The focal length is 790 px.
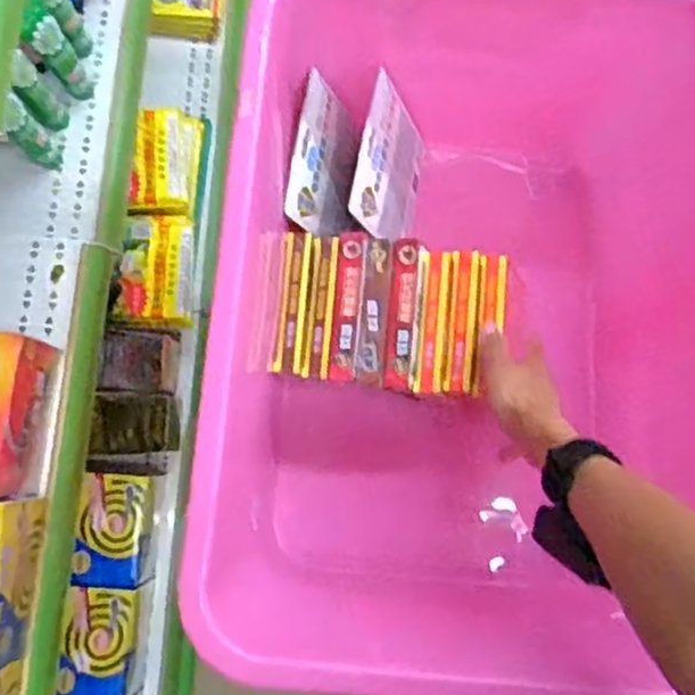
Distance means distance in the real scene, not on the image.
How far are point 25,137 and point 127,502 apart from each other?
1.597 feet

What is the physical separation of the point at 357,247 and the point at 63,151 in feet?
1.164

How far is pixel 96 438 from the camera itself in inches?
43.46

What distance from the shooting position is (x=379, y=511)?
87.2 cm

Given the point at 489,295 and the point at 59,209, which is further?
the point at 59,209

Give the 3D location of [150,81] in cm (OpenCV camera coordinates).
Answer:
(-31.2, -42.3, 122.7)

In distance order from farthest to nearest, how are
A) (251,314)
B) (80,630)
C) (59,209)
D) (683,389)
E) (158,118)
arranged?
(158,118), (80,630), (59,209), (251,314), (683,389)

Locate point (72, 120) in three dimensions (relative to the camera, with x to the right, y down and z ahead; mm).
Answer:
(-299, -248, 845)

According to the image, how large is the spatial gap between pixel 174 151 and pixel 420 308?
566 millimetres

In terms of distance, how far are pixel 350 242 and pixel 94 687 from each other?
656 mm

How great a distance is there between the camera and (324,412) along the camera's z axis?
845 millimetres

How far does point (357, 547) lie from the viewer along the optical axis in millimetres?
859

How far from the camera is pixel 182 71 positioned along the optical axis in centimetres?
123.6

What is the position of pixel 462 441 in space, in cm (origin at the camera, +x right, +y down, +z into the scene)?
(12.5, 10.0, 86.6)

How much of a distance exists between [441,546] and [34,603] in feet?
1.339

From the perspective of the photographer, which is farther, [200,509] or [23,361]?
[23,361]

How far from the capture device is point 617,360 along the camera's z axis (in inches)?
31.07

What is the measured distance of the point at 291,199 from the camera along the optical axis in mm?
725

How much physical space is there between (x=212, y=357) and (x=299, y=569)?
0.346m

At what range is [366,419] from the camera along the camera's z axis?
2.845 ft

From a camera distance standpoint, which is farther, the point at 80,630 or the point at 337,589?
the point at 80,630

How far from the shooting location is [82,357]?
77.0 centimetres

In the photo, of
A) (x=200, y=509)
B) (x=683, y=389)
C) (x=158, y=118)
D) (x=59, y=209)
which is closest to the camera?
(x=200, y=509)
